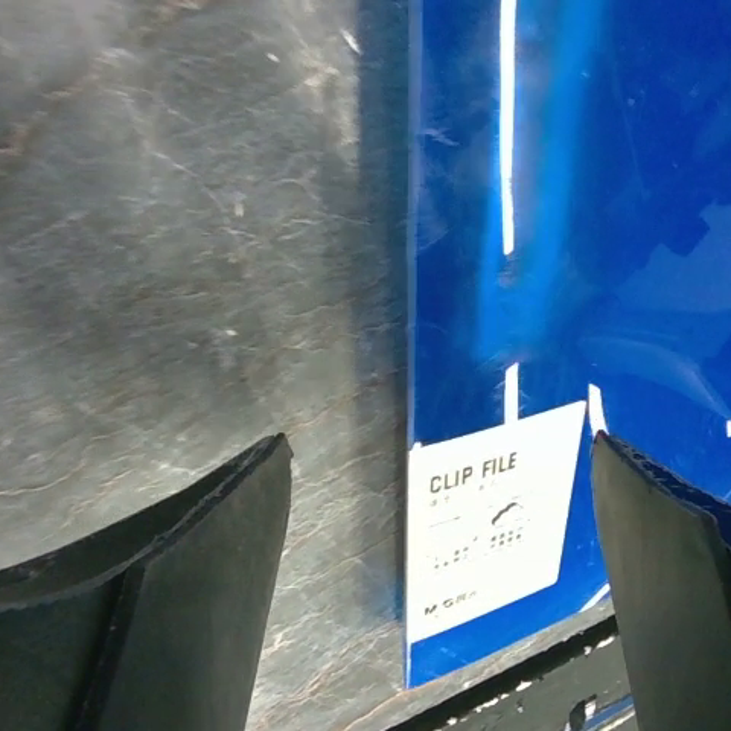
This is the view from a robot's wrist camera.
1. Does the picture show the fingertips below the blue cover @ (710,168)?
yes
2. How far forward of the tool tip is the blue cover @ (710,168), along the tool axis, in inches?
roughly 2.9 in
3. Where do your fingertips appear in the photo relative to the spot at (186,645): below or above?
above
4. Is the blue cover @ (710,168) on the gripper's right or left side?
right
